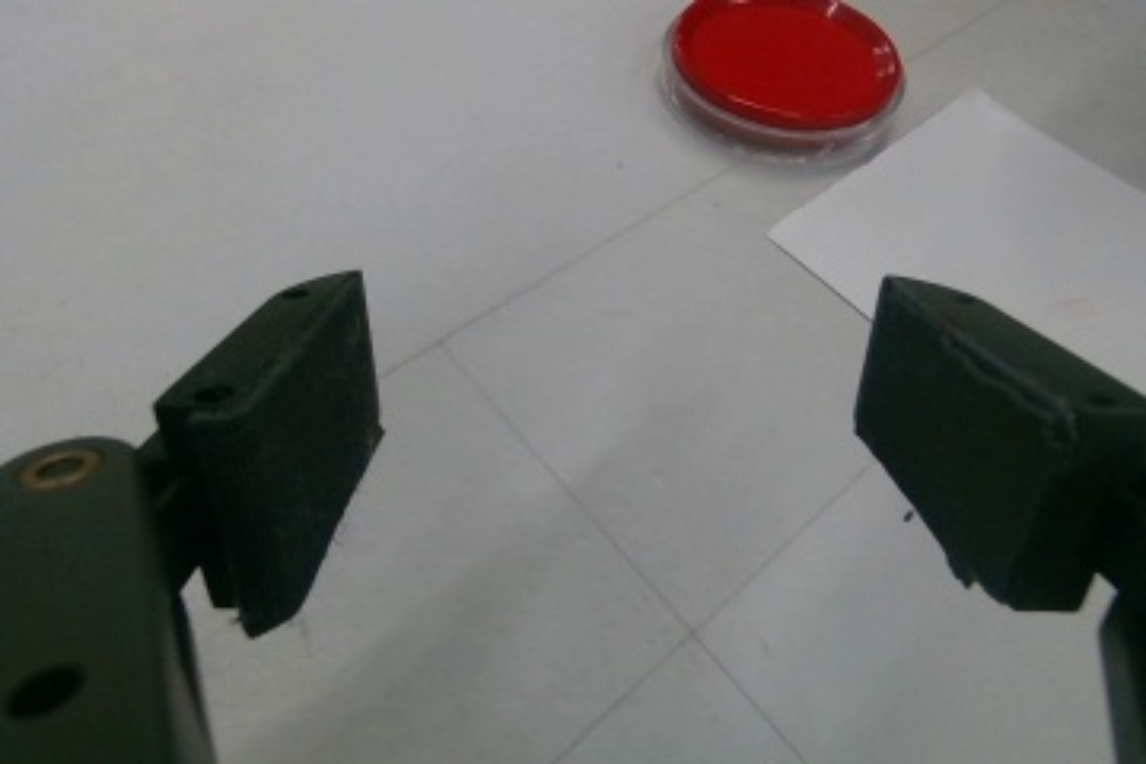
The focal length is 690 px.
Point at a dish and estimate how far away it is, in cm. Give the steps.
Position in the image: (787, 65)
Endpoints: (673, 74), (902, 74)
Span in pixels = 902 - 673 = 229 px
Actual span ≈ 7.6 cm
Distance = focal length * actual span / span in pixels = 690 * 7.6 / 229 = 22.9 cm
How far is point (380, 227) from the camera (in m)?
0.198
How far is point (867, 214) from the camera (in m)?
0.209
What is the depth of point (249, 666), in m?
0.136
